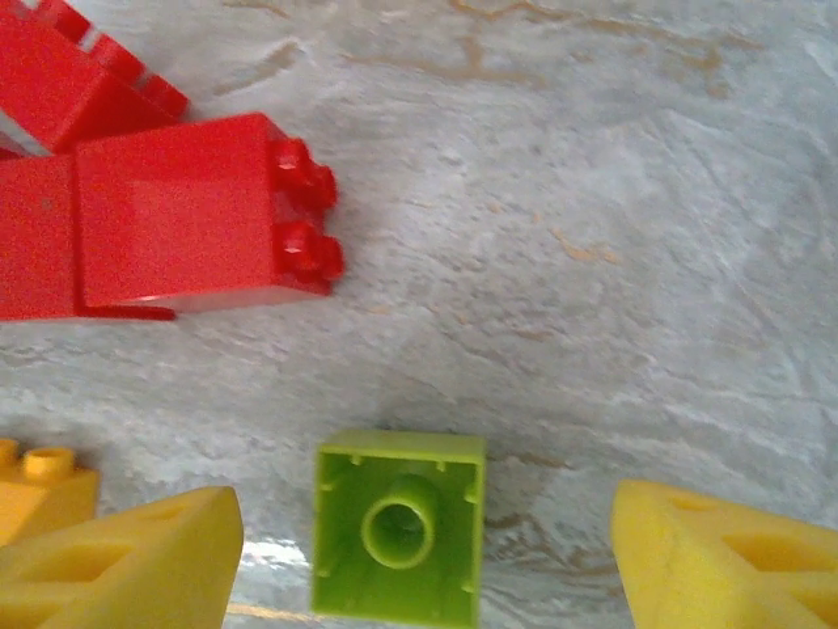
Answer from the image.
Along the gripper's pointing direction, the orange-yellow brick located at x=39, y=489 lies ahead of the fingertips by 18 mm.
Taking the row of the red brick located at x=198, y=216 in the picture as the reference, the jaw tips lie below it.
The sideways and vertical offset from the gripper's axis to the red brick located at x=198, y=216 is 41 mm to the left and 49 mm up.
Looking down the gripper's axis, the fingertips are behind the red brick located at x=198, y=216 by 21 mm.
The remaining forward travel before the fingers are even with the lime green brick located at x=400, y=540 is 7 mm.
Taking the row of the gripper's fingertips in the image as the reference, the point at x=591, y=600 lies below it.
